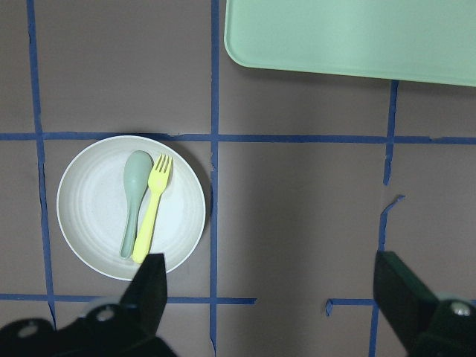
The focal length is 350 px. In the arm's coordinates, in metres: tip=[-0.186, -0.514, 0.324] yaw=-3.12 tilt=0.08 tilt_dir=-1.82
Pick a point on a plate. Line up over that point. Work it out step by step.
Plate: pixel (91, 202)
Going straight down, the gripper lands at: (252, 176)
Error right in the picture: about -0.223 m
Error up in the picture: about -0.033 m
Picture right, in the arm's axes = (cos(yaw), sin(yaw)) = (cos(-3.12), sin(-3.12)) = (-1.000, -0.022)
Picture up, in the arm's axes = (-sin(yaw), cos(yaw)) = (0.022, -1.000)
Move = error right * picture right + error up * picture up = -0.223 * (-1.000, -0.022) + (-0.033) * (0.022, -1.000) = (0.222, 0.038) m
Goal = tip + move = (-0.186, -0.514) + (0.222, 0.038) = (0.036, -0.476) m
Distance to move = sqrt(0.222^2 + 0.038^2) = 0.225 m
Already lined up (within 0.02 m)? 0.225 >= 0.02, so no
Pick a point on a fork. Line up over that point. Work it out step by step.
Fork: pixel (158, 180)
Going straight down, the gripper lands at: (252, 176)
Error right in the picture: about -0.127 m
Error up in the picture: about -0.001 m
Picture right, in the arm's axes = (cos(yaw), sin(yaw)) = (cos(-3.12), sin(-3.12)) = (-1.000, -0.022)
Picture up, in the arm's axes = (-sin(yaw), cos(yaw)) = (0.022, -1.000)
Move = error right * picture right + error up * picture up = -0.127 * (-1.000, -0.022) + (-0.001) * (0.022, -1.000) = (0.127, 0.004) m
Goal = tip + move = (-0.186, -0.514) + (0.127, 0.004) = (-0.059, -0.510) m
Distance to move = sqrt(0.127^2 + 0.004^2) = 0.127 m
Already lined up (within 0.02 m)? 0.127 >= 0.02, so no
